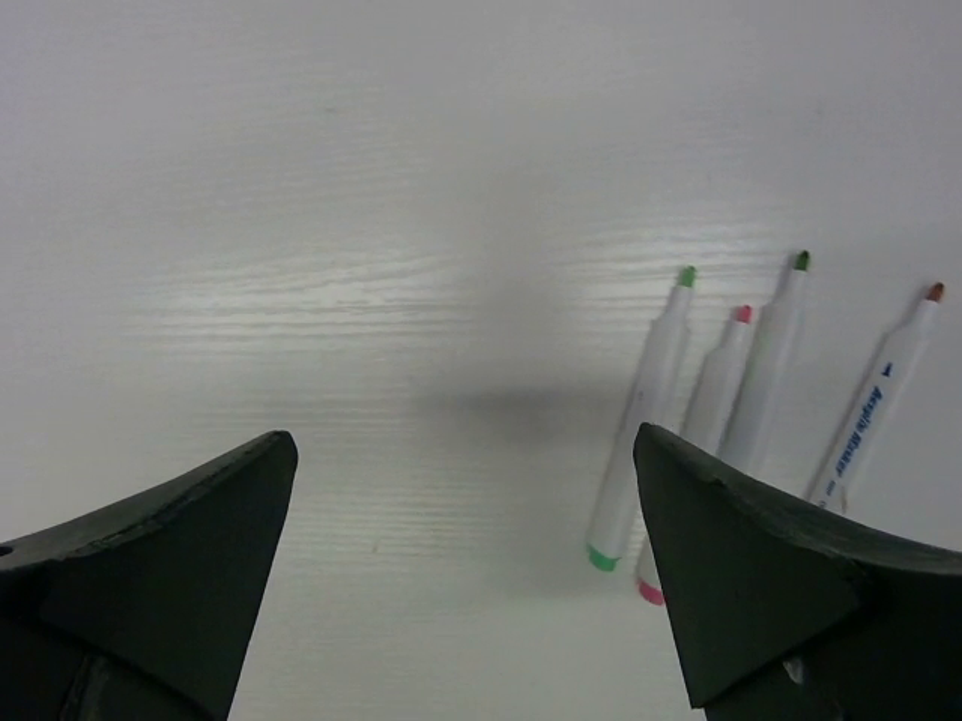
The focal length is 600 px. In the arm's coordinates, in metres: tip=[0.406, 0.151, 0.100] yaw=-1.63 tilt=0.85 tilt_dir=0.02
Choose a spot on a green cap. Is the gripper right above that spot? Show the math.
Green cap: pixel (606, 564)
Spot straight below the gripper: (488, 411)
Error right in the picture ≈ 0.043 m
Error up in the picture ≈ -0.058 m
Picture right, in the arm's axes = (cos(yaw), sin(yaw)) = (cos(-1.63), sin(-1.63)) = (-0.059, -0.998)
Picture up, in the arm's axes = (-sin(yaw), cos(yaw)) = (0.998, -0.059)
Move = error right × picture right + error up × picture up = 0.043 × (-0.059, -0.998) + (-0.058) × (0.998, -0.059) = (-0.060, -0.039) m
Goal = tip + move = (0.406, 0.151) + (-0.060, -0.039) = (0.346, 0.112) m
Distance to move = √((-0.060)² + (-0.039)²) = 0.072 m
Lined up (within 0.02 m)? 0.072 ≥ 0.02, so no
